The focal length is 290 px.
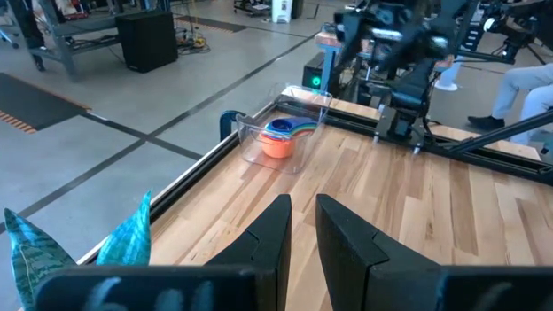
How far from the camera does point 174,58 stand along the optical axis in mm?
3657

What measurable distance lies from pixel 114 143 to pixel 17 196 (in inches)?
26.20

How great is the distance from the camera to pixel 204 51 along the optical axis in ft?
13.396

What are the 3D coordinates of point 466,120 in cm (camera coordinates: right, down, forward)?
(175.1, -31.8, 260.6)

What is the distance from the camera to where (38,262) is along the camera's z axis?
0.234 meters

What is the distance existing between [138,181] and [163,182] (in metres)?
0.163

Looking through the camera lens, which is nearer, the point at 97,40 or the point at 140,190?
the point at 140,190

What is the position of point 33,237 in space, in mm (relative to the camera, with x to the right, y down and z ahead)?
(-220, 75, 259)

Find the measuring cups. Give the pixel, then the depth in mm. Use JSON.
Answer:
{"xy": [278, 143], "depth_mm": 654}

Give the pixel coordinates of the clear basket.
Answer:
(260, 129)

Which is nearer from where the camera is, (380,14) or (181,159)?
(380,14)

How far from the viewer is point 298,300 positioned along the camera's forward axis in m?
0.414

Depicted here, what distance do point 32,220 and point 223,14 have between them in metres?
5.506

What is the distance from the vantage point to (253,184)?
611 mm

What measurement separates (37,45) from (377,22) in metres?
4.331

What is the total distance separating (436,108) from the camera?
2.806 meters

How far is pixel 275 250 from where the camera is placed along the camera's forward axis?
0.210ft

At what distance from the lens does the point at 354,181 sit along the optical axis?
2.085 feet

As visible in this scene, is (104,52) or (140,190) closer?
(140,190)
